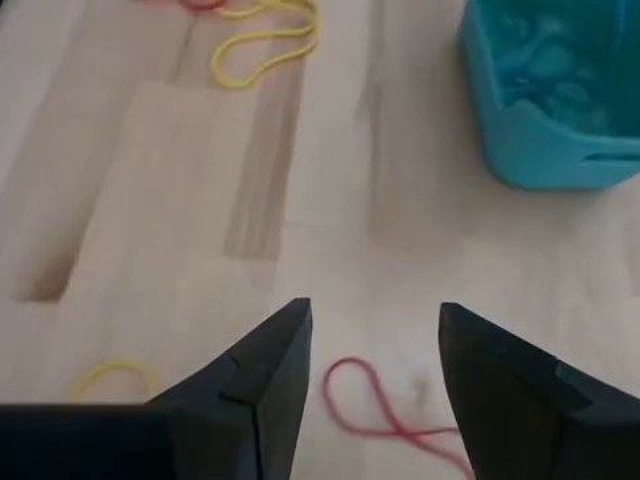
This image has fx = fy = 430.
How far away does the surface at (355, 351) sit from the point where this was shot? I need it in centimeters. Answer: 20.0 centimeters
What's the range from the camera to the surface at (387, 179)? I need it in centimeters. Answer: 23.8 centimeters
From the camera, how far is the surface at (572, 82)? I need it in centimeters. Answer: 27.3 centimeters
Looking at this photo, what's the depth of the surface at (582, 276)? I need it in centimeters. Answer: 22.3 centimeters
